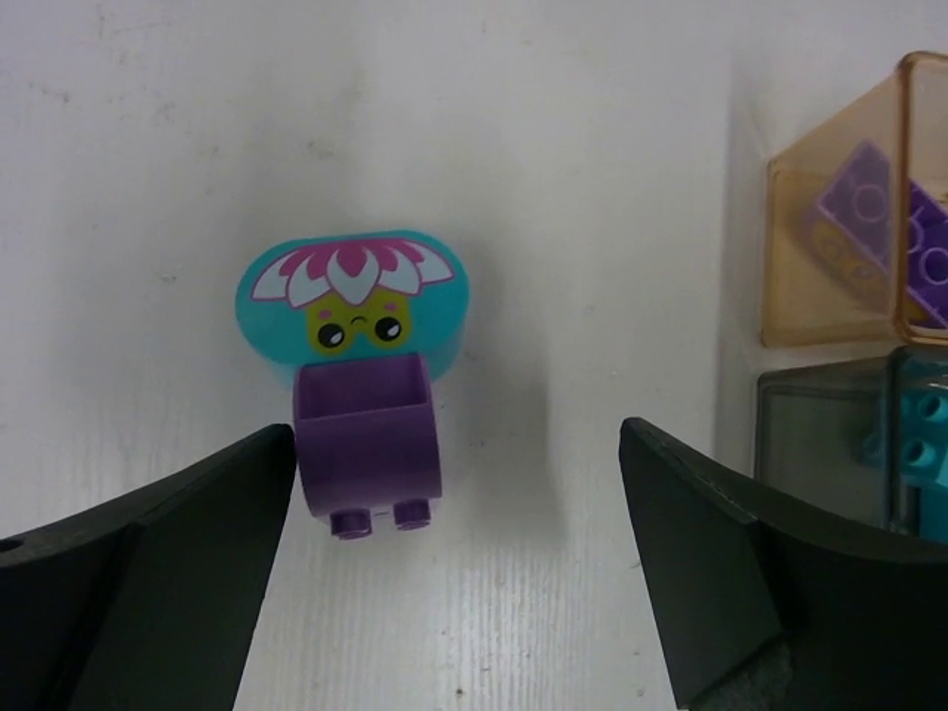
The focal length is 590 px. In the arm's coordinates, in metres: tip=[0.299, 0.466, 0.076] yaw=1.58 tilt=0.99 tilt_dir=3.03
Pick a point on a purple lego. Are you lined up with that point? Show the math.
Purple lego: at (363, 414)
Where the gripper would land, going straight down: (435, 433)
Gap right in the picture ≈ -0.023 m
Gap up in the picture ≈ 0.005 m
Picture right, in the arm's axes = (cos(yaw), sin(yaw)) = (cos(1.58), sin(1.58)) = (-0.009, 1.000)
Picture up, in the arm's axes = (-sin(yaw), cos(yaw)) = (-1.000, -0.009)
Move = gap right × picture right + gap up × picture up = -0.023 × (-0.009, 1.000) + 0.005 × (-1.000, -0.009) = (-0.005, -0.023) m
Target = tip + move = (0.299, 0.466) + (-0.005, -0.023) = (0.294, 0.443) m
Distance to move = √((-0.005)² + (-0.023)²) = 0.024 m
Lined up (within 0.02 m)? 0.024 ≥ 0.02, so no
